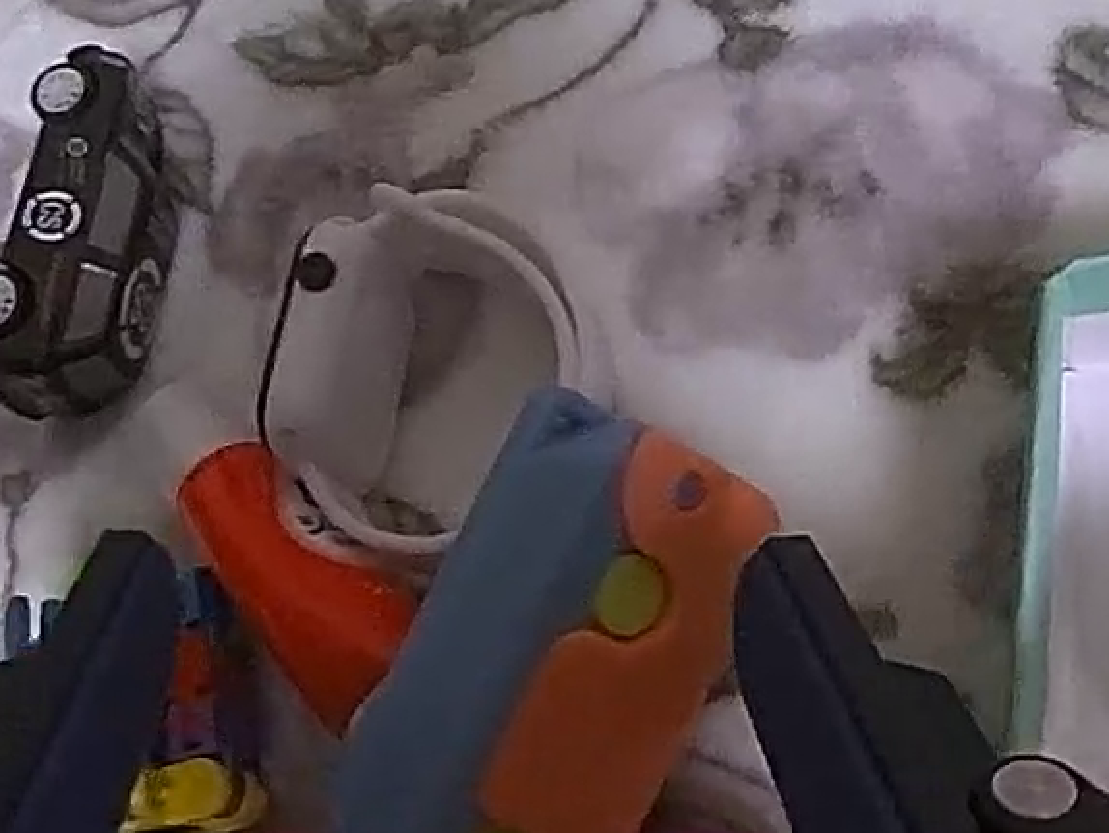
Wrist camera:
[request] To grab the blue-and-orange toy at pixel [536, 698] from the side while staying clear of the black toy car at pixel [76, 232], approach from its left or right side, camera's view?
[reply] right
[request] Sorting objects by depth in ascending order, with depth measured from the camera, which comes last, the black toy car at pixel [76, 232] or the blue-and-orange toy at pixel [536, 698]?
[reply] the black toy car
[request] After a vertical flip (top swapped with bottom), which half of the image would the part of the teal-rimmed tray at pixel [1048, 426] be in, left or right?
[reply] right
[request] Which would a tape measure from the camera show a bigger reading for, the blue-and-orange toy at pixel [536, 698] or the black toy car at pixel [76, 232]?
[reply] the black toy car
[request] Which side of the frame, right or left, is free of the black toy car at pixel [76, 232]?
[reply] right
[request] If the image were mirrored left to right before planning, on which side, right or left, would the teal-rimmed tray at pixel [1048, 426] appear?
[reply] left
